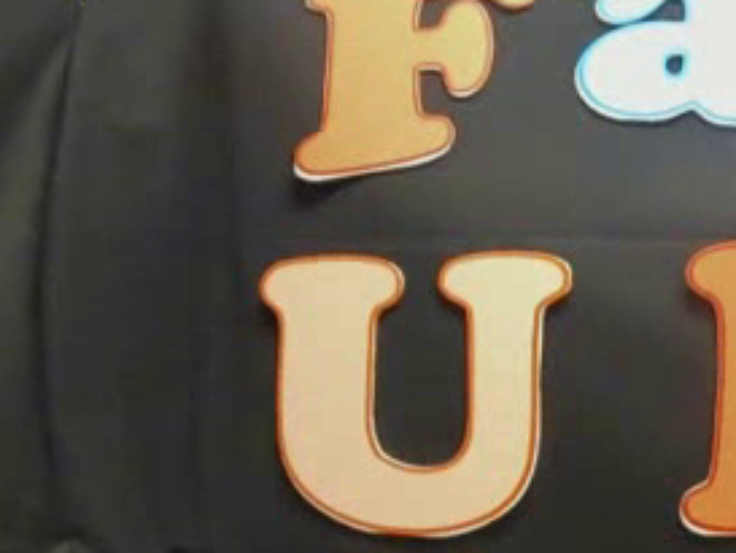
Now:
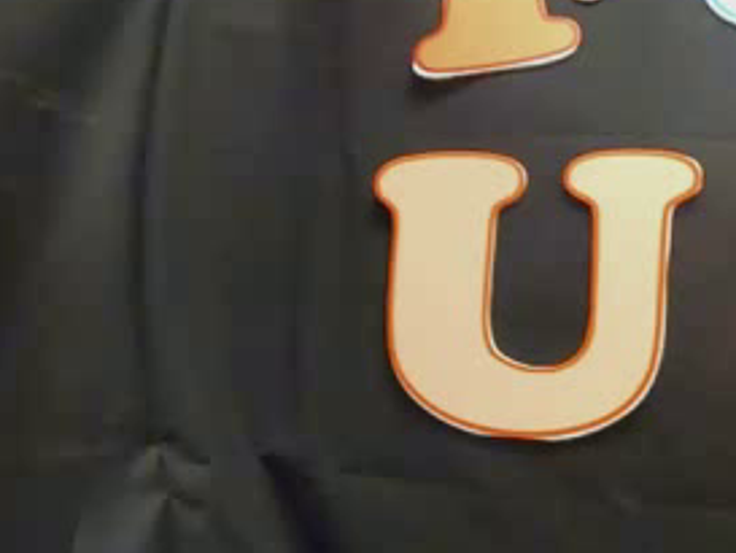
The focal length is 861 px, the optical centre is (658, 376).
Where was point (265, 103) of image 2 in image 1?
[158, 204]
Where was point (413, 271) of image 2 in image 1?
[299, 375]
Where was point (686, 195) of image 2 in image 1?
[556, 297]
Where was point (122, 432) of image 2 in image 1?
[33, 530]
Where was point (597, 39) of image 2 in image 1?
[471, 136]
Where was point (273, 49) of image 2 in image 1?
[165, 149]
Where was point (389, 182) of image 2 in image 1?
[274, 286]
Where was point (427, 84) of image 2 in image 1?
[308, 187]
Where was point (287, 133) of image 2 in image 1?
[178, 233]
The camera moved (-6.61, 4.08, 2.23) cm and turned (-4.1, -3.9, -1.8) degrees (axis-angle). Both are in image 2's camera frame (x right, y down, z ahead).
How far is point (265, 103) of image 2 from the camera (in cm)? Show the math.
Match in image 1: (158, 204)
Lens distortion: too large to triangulate
Depth ≈ 82.3 cm
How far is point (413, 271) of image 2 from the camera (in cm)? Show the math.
Match in image 1: (299, 375)
Lens distortion: too large to triangulate
Depth ≈ 81.9 cm
